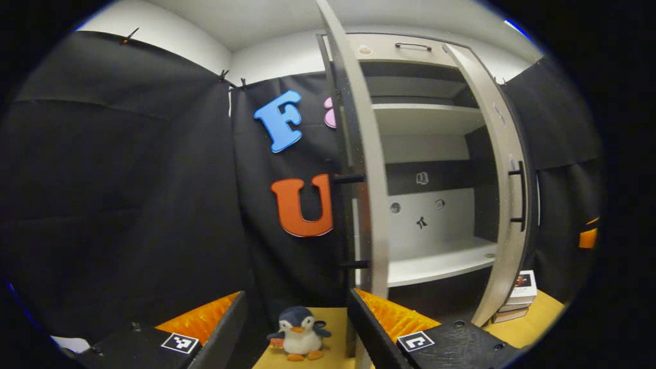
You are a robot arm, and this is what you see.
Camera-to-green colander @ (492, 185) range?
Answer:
I don't see the green colander anywhere in the frame.
Which is the closer of the two, the penguin plush or the point at (303, 207)?
Answer:
The penguin plush is closest.
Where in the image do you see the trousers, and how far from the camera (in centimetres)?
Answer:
I can't tell, because I don't see any trousers.
